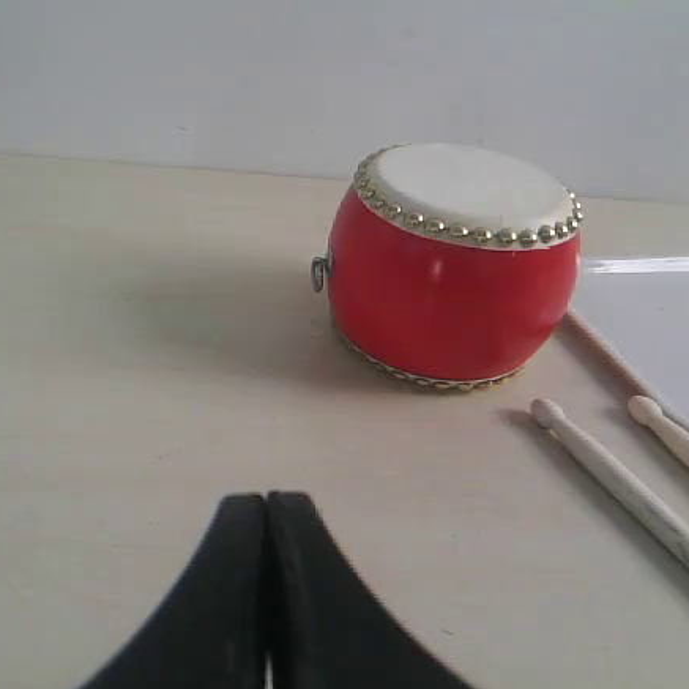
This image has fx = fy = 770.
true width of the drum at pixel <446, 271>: 134 millimeters.
